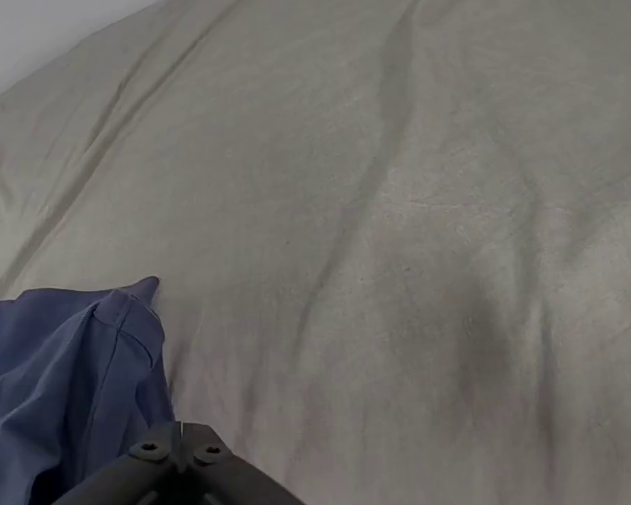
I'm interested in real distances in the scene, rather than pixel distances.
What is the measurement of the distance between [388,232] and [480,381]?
0.088 m

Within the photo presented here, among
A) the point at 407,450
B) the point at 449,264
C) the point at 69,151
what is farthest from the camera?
the point at 69,151

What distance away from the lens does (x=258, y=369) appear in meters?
0.185

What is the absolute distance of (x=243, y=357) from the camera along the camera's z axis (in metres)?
0.191

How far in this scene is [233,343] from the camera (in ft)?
0.649

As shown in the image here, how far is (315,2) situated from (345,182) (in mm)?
308

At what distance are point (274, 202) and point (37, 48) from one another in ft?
4.084

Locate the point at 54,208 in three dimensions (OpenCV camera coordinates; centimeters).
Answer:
(-24.7, -4.4, 32.7)

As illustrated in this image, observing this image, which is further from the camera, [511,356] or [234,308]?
[234,308]

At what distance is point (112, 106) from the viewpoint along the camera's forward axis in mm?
430

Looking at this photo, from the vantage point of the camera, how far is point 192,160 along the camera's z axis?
1.004 ft

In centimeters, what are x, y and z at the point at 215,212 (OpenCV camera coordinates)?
(-6.6, -2.7, 26.2)

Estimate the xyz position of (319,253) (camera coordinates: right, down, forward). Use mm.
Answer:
(2, 1, 218)

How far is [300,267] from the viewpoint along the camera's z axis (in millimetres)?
216

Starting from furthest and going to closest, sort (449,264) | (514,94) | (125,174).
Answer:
(125,174) → (514,94) → (449,264)

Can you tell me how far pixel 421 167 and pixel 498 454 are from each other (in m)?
0.154

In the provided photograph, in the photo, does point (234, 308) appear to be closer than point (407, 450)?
No

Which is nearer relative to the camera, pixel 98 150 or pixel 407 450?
pixel 407 450

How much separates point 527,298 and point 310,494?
0.121m

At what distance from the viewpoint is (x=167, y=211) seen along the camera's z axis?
0.278 metres

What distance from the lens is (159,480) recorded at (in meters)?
0.072

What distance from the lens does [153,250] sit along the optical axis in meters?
0.257

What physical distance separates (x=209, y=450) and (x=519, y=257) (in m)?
0.158
